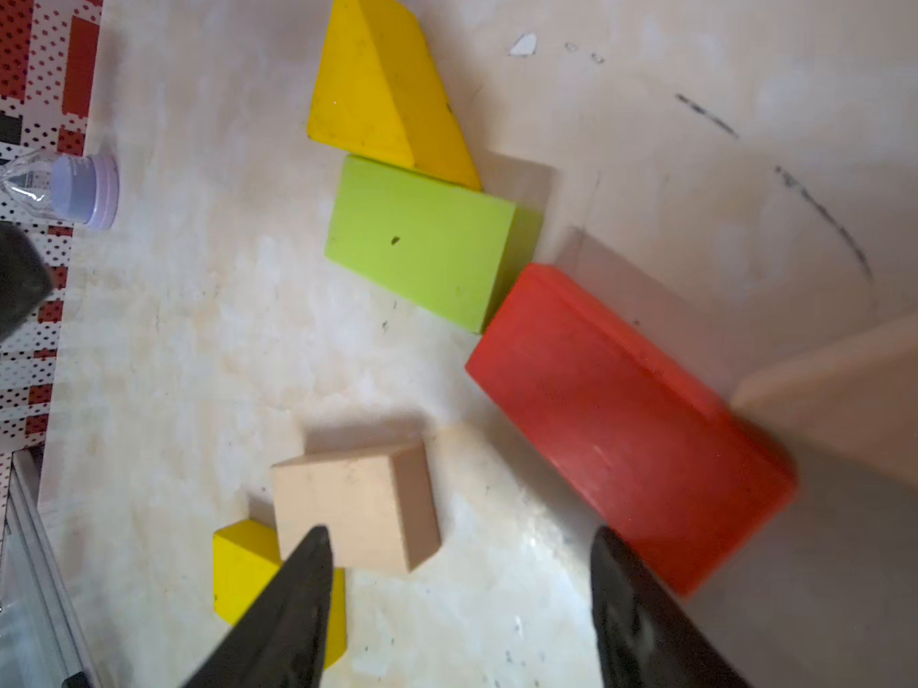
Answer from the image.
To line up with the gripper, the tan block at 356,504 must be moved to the right in this image.
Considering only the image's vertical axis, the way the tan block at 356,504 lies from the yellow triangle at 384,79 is down.
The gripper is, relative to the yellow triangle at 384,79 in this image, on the right.
